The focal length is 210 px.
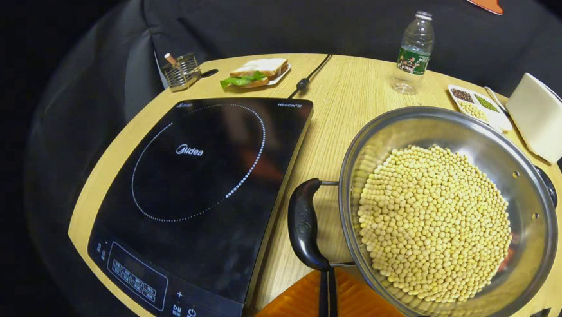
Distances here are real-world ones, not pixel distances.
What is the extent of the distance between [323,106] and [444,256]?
31.4 cm

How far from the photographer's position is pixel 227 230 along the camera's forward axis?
0.165 m

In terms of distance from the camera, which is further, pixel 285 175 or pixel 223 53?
pixel 223 53

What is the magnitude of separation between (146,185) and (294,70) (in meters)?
0.426

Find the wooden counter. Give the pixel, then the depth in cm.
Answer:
(337, 105), 34.7 cm

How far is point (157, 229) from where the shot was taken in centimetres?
17.3

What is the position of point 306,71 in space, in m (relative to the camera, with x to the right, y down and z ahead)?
(0.051, -0.242, 0.465)

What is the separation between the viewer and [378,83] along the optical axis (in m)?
0.396

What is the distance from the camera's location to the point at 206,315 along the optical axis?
4.45 inches

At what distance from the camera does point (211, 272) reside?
0.140m

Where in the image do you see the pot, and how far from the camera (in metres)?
(450, 215), 0.164 metres

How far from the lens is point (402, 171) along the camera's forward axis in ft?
0.697

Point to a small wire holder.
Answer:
[182, 71]

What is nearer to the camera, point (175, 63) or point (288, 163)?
point (288, 163)

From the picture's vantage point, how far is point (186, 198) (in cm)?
19.4

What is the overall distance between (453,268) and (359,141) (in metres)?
0.180

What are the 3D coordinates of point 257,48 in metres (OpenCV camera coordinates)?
(-0.102, -0.432, 0.623)

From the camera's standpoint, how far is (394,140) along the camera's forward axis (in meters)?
0.223

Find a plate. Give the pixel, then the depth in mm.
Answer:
[280,76], 430 mm

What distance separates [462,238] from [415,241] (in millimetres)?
62

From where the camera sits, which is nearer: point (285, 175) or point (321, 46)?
point (285, 175)

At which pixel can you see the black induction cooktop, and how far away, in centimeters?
(201, 189), 19.8 centimeters

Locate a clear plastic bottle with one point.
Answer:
(413,51)
